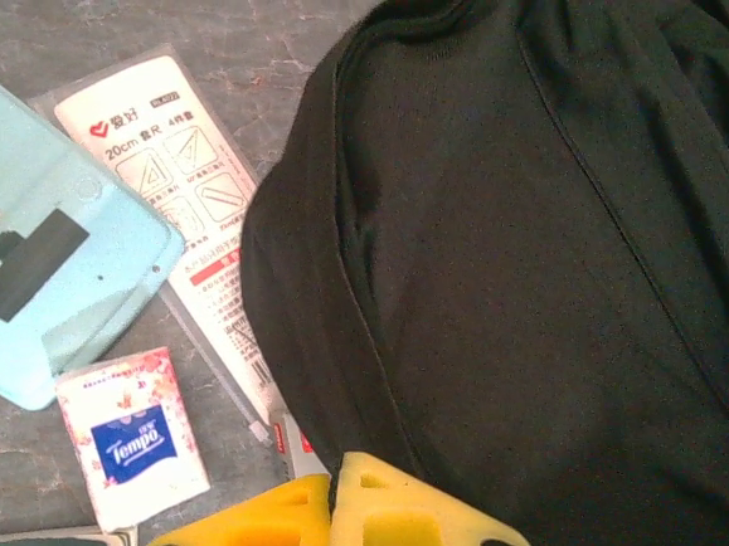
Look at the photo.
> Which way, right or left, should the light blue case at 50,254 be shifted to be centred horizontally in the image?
Right
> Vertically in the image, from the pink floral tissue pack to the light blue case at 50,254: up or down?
Up
